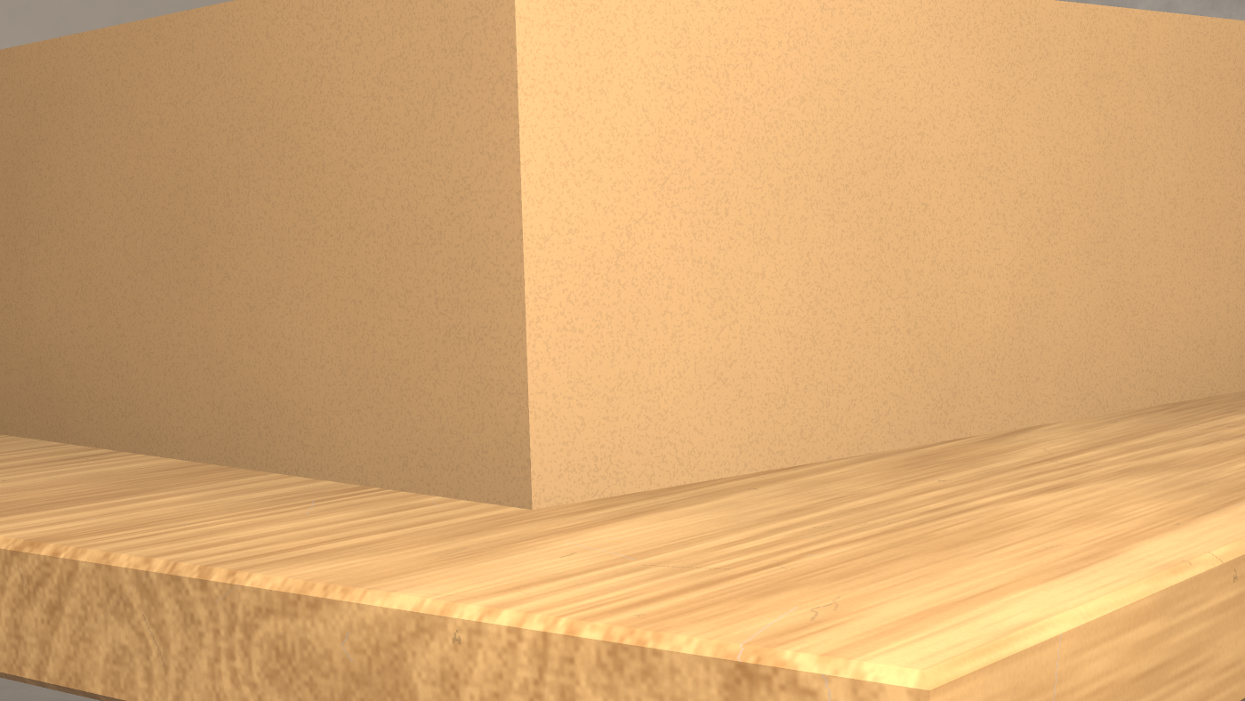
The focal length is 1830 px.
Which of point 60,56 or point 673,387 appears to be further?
point 60,56

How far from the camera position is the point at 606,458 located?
16.00 inches

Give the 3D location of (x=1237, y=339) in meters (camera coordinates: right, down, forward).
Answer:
(0.200, -0.004, 0.595)

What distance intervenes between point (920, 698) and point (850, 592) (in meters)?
0.055

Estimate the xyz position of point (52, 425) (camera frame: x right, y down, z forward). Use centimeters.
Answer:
(-17.3, 2.3, 55.6)

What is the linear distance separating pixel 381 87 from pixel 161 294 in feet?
0.382

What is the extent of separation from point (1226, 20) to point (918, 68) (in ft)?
0.527

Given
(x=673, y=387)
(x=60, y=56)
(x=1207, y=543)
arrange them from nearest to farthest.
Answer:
(x=1207, y=543) < (x=673, y=387) < (x=60, y=56)

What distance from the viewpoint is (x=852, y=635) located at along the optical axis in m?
0.264

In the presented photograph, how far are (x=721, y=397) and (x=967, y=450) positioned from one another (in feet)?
0.251

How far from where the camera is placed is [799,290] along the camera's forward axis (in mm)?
449

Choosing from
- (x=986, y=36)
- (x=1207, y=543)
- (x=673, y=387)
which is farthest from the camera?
(x=986, y=36)

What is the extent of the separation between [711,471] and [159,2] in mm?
4111

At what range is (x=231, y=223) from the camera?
47.3 cm

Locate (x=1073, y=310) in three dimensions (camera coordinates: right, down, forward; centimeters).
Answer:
(13.1, -1.1, 53.0)

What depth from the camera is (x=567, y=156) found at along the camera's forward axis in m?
0.396

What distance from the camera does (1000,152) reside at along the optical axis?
0.504 metres

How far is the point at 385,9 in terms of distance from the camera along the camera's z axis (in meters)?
0.418

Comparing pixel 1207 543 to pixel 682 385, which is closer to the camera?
pixel 1207 543

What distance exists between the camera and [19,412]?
57.2cm

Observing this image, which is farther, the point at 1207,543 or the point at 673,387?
the point at 673,387

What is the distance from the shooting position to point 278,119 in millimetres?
453

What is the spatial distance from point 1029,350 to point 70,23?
394.9 centimetres
